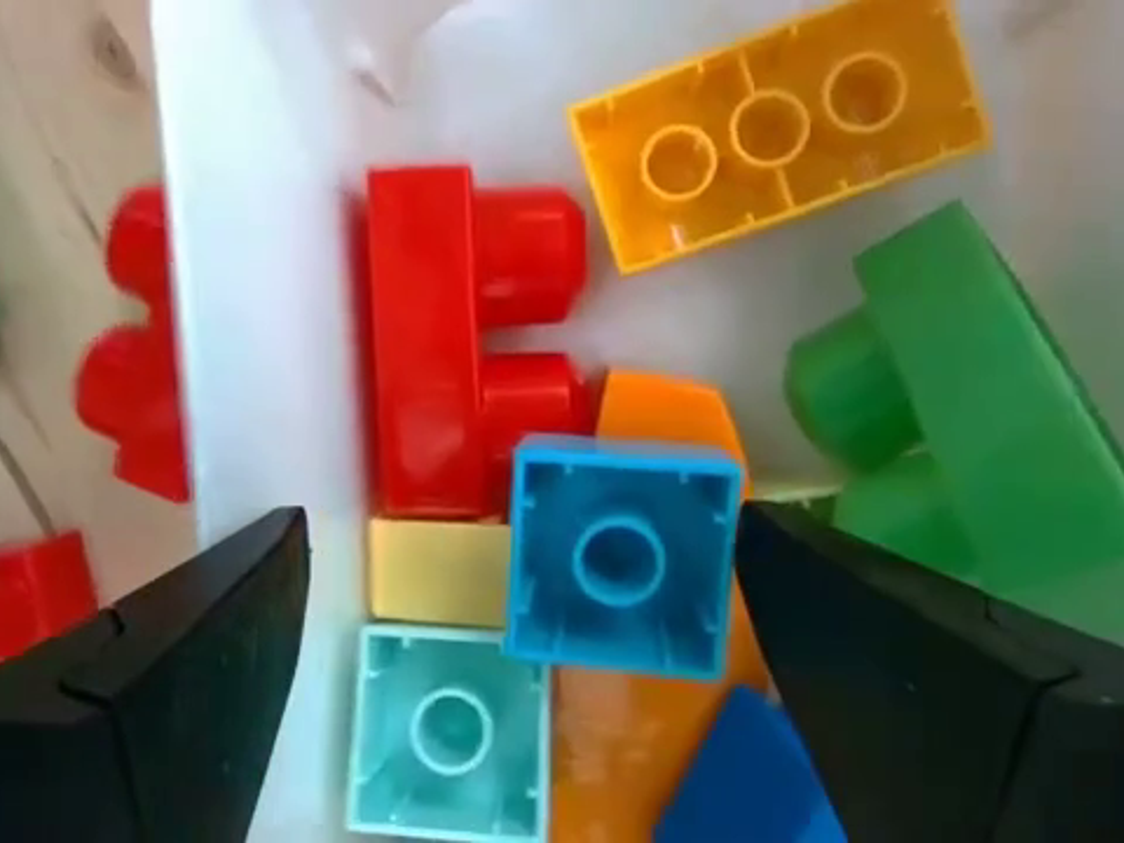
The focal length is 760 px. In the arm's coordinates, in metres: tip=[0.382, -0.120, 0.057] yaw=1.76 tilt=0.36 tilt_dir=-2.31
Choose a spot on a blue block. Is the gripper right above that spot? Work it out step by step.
Blue block: at (621, 551)
Where the gripper would land: (549, 538)
Error right in the picture ≈ 0.011 m
Error up in the picture ≈ -0.001 m
Picture right, in the arm's axes = (cos(yaw), sin(yaw)) = (cos(1.76), sin(1.76)) = (-0.188, 0.982)
Picture up, in the arm's axes = (-sin(yaw), cos(yaw)) = (-0.982, -0.188)
Move = error right * picture right + error up * picture up = 0.011 * (-0.188, 0.982) + (-0.001) * (-0.982, -0.188) = (-0.001, 0.011) m
Goal = tip + move = (0.382, -0.120) + (-0.001, 0.011) = (0.381, -0.109) m
Distance to move = sqrt((-0.001)^2 + 0.011^2) = 0.011 m
Lined up (within 0.02 m)? 0.011 < 0.02, so yes
